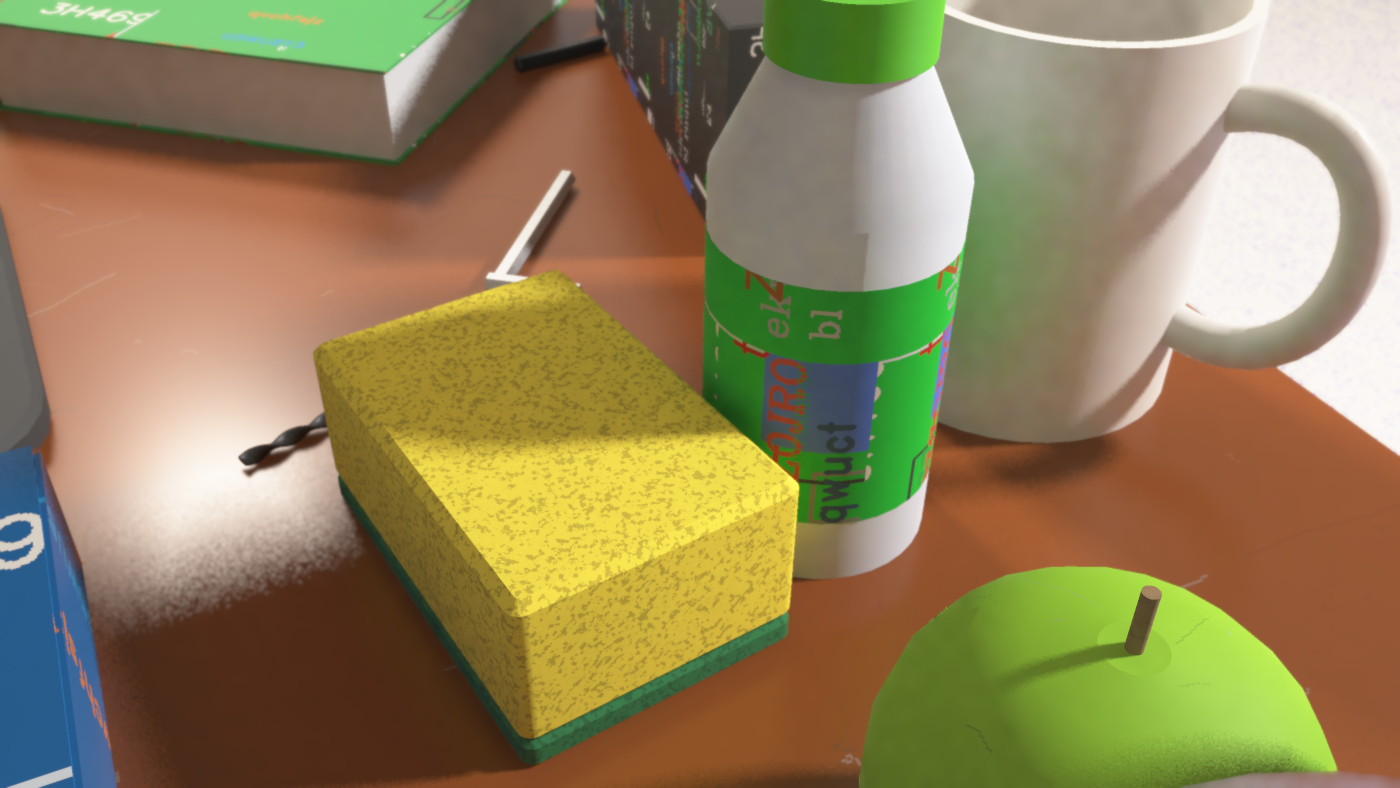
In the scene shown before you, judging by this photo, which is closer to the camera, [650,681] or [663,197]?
[650,681]

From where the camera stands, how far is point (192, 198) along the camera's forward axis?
386 mm

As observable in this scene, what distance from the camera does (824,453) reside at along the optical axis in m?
0.241

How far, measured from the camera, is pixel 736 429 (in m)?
0.237

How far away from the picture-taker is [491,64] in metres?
0.467

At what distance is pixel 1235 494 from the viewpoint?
0.931 ft

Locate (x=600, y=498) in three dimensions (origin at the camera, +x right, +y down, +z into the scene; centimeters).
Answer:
(-1.7, 1.8, 22.0)

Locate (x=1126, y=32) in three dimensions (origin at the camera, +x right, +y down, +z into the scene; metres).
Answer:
(0.102, -0.086, 0.306)

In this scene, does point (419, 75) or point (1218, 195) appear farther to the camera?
point (1218, 195)

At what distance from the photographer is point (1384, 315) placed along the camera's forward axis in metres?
1.649

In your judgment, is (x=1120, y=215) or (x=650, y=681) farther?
(x=1120, y=215)

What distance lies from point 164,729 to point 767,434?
0.120 metres

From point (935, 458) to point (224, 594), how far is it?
0.507ft

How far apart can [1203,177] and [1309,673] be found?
0.333 feet

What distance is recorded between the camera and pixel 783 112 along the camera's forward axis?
214 mm

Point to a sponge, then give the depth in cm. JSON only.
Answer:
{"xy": [558, 506], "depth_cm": 21.8}

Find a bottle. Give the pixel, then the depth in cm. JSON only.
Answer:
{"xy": [838, 268], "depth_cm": 21.7}

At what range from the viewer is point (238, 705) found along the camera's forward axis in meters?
0.233

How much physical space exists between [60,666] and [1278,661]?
182 mm
